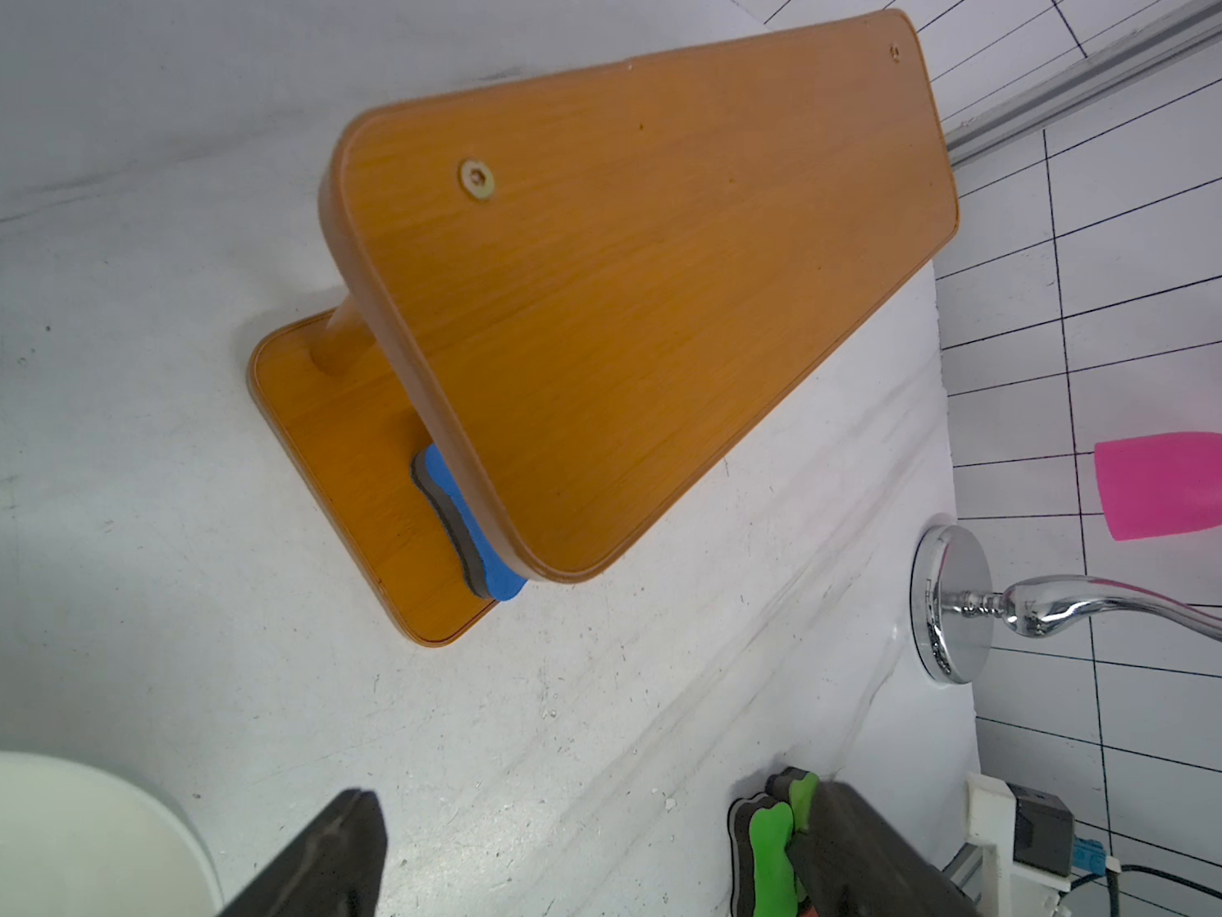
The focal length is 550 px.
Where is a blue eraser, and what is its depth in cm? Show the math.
Location: (484, 576)
Endpoints: (415, 459), (508, 599)
Span in the image = sqrt((508 - 415)^2 + (599 - 459)^2) = 168 px
Actual span: about 6.8 cm
Distance = focal length * actual span / span in the image = 550 * 6.8 / 168 = 22.3 cm
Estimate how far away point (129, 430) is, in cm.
18.9
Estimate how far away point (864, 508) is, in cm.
49.2
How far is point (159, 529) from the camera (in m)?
0.192
